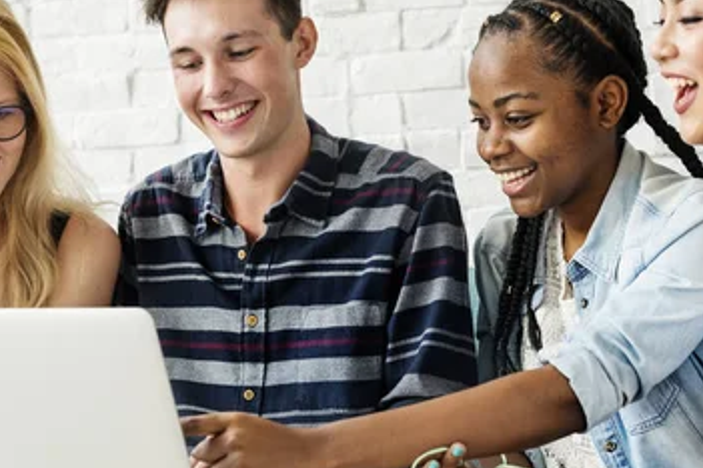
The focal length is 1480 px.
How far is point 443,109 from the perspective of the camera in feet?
9.33

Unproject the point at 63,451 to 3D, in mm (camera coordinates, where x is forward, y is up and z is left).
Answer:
(1572, -229, 304)

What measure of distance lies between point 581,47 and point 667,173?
0.66 ft

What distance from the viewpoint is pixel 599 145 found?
1.93 m

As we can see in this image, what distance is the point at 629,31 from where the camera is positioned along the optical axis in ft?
6.52

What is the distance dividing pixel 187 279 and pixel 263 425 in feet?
1.43

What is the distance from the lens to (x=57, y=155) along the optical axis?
7.40ft

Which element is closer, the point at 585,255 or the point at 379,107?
the point at 585,255

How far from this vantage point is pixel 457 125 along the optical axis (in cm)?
283

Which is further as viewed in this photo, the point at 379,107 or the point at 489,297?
the point at 379,107

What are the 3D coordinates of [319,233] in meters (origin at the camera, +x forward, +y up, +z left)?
(1.98, 0.00, 0.04)

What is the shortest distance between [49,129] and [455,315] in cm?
71

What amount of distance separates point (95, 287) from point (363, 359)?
42cm

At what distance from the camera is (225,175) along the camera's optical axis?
2.08 metres

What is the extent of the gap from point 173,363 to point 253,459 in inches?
16.4

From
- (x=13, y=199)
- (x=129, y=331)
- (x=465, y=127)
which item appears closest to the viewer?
(x=129, y=331)

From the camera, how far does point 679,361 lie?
1750 millimetres

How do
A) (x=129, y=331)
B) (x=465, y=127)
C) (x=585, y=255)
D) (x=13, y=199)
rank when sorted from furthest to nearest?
(x=465, y=127) > (x=13, y=199) > (x=585, y=255) > (x=129, y=331)

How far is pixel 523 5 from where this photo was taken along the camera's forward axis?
6.56 ft

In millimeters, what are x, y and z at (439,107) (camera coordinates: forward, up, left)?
(2846, 246, -170)

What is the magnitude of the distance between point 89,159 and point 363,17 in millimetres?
665

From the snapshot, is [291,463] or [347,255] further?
[347,255]

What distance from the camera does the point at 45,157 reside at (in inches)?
87.2
